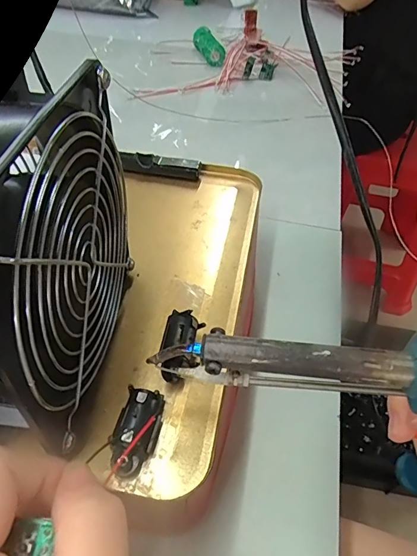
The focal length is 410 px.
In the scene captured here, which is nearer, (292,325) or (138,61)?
(292,325)

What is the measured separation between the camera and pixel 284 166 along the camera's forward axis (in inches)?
17.68

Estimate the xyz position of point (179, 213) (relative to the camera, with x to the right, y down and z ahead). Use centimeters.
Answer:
(-2.1, -4.7, 29.4)

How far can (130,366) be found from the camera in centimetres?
20.6

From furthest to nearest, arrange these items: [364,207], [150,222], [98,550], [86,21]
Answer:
[86,21]
[150,222]
[364,207]
[98,550]

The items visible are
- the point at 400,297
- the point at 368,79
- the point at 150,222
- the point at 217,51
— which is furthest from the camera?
the point at 400,297

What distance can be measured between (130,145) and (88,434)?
1.398ft

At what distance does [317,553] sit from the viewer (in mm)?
209

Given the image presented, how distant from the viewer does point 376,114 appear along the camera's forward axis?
1035 mm

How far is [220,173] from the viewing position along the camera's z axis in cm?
31.5

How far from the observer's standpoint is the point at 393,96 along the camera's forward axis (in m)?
0.971

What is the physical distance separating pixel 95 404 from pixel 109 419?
10 mm

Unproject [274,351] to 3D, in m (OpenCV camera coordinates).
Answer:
(0.025, 0.028, 0.157)

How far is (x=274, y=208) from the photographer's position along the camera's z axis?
16.64 inches

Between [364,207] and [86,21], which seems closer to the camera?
[364,207]

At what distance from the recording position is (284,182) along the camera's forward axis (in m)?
0.442

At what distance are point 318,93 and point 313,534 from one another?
0.505 m

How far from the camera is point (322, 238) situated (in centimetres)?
36.6

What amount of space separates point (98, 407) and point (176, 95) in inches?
18.44

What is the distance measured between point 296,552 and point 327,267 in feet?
0.691

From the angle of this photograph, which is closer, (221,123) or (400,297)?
(221,123)

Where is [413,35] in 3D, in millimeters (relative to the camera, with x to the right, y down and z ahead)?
(407, -480, 808)
